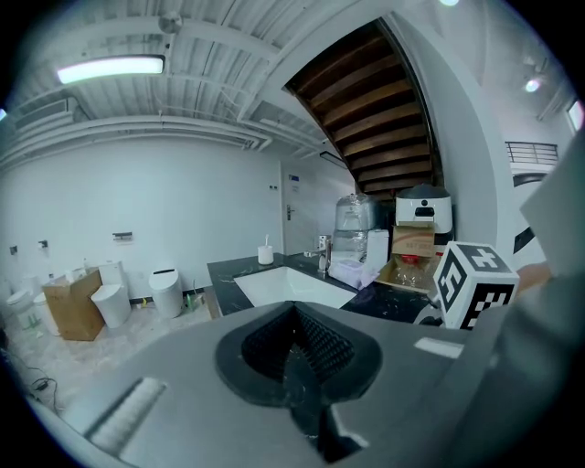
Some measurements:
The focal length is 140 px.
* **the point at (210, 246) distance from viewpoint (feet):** 6.9
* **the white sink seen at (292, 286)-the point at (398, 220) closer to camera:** white sink seen at (292, 286)
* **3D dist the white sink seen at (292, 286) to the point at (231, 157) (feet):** 8.4
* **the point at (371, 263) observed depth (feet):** 3.5
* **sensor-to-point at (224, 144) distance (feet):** 7.0
